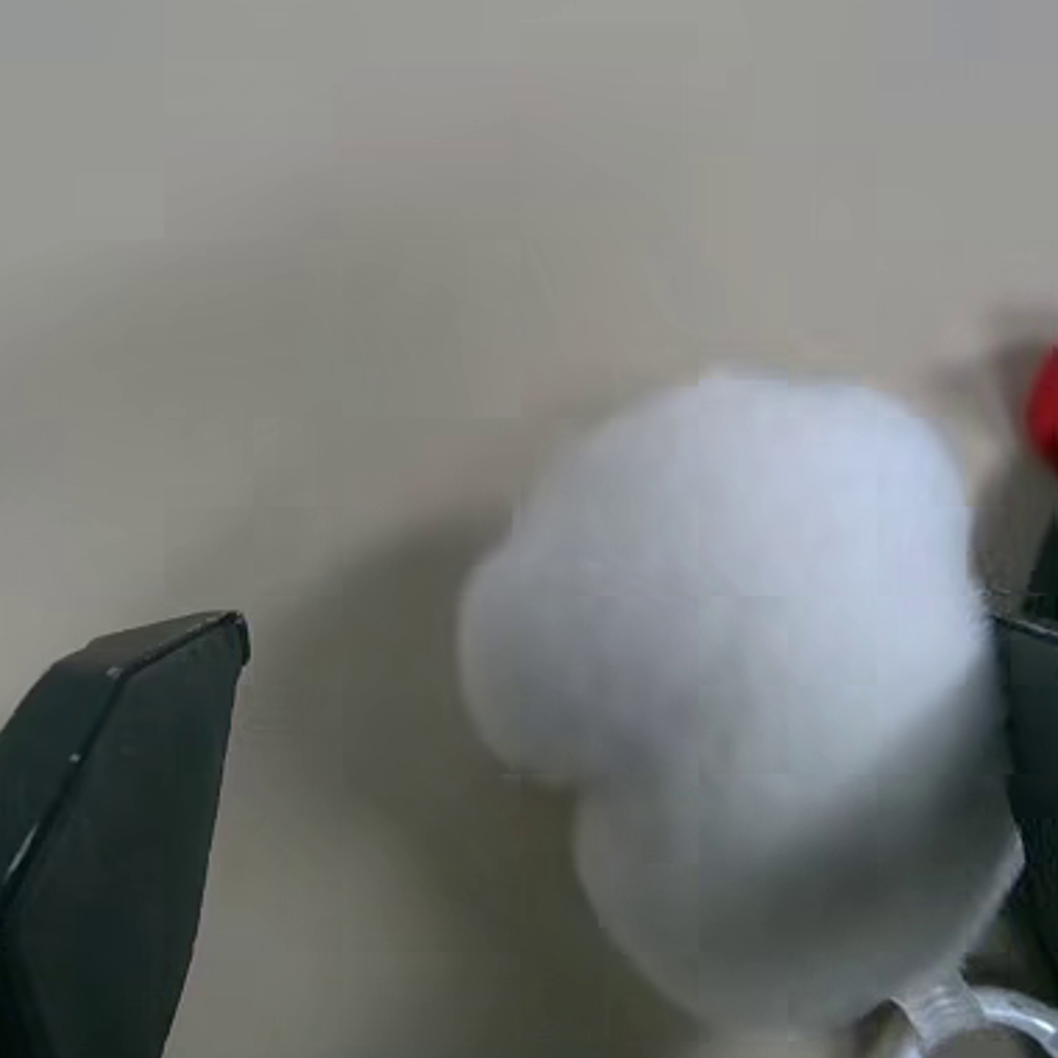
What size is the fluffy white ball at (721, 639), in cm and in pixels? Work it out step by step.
True span: about 5.7 cm
Edges: (680, 385), (785, 1028)
Span in the image = sqrt((785 - 680)^2 + (1028 - 385)^2) = 652 px
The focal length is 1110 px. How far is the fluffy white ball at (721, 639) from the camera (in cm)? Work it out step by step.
Depth = focal length * true span / span in the image = 1110 * 5.7 / 652 = 9.7 cm
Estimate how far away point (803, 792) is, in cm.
8.9
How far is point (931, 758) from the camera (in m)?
0.091
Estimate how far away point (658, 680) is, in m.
0.090
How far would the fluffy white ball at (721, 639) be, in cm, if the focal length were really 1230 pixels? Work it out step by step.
Depth = focal length * true span / span in the image = 1230 * 5.7 / 652 = 10.8 cm
